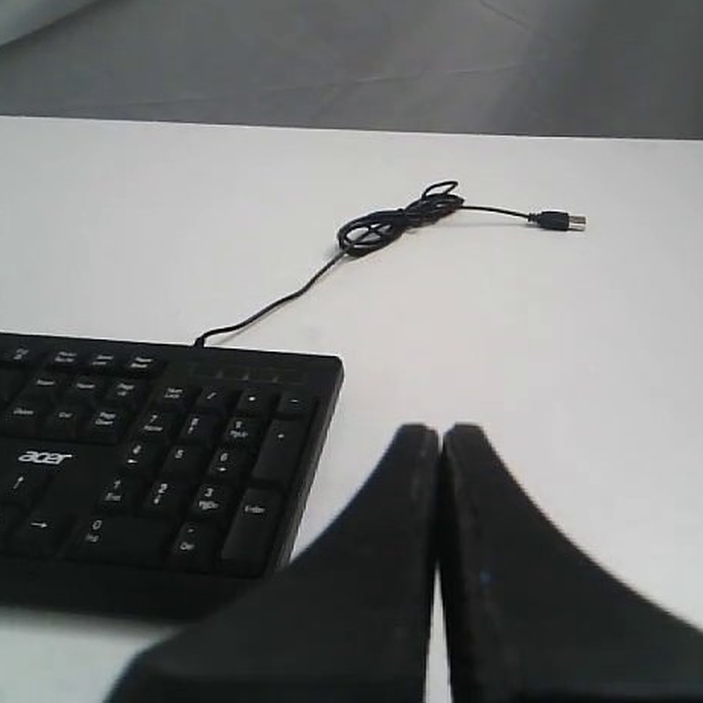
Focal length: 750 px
Measured from the fingertips, the keyboard @ [127, 451] is 23 cm away.
